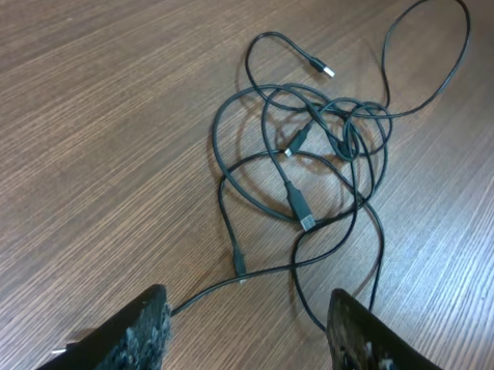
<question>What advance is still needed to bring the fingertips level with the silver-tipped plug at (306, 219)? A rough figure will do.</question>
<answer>Looks like 8 in.</answer>
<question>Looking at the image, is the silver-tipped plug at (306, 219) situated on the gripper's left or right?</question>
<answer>I'd say right.</answer>
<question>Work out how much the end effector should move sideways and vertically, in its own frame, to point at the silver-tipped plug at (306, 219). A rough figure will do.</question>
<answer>You'd move 2 in to the right and 4 in down.</answer>
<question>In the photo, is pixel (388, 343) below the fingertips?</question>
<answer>Yes.</answer>
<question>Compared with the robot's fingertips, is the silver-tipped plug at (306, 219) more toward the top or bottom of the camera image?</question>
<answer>The silver-tipped plug at (306, 219) is nearer the top of the camera image than the robot's fingertips.</answer>
